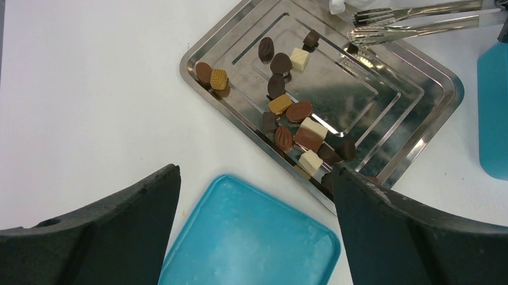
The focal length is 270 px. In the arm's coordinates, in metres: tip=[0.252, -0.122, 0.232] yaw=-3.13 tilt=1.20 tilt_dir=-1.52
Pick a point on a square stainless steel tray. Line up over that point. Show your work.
Square stainless steel tray: pixel (383, 94)
Going straight down, the gripper lands at: (274, 200)
Error right in the image ≈ 0.158 m
Error up in the image ≈ 0.143 m
Image right, in the arm's axes = (cos(yaw), sin(yaw)) = (cos(-3.13), sin(-3.13)) = (-1.000, -0.012)
Image up, in the arm's axes = (-sin(yaw), cos(yaw)) = (0.012, -1.000)
Move = error right · image right + error up · image up = 0.158 · (-1.000, -0.012) + 0.143 · (0.012, -1.000) = (-0.156, -0.145) m
New position = tip + move = (0.252, -0.122) + (-0.156, -0.145) = (0.096, -0.267) m
Distance to move = √((-0.156)² + (-0.145)²) = 0.213 m
Lined up to begin with (within 0.02 m)? 0.213 ≥ 0.02, so no
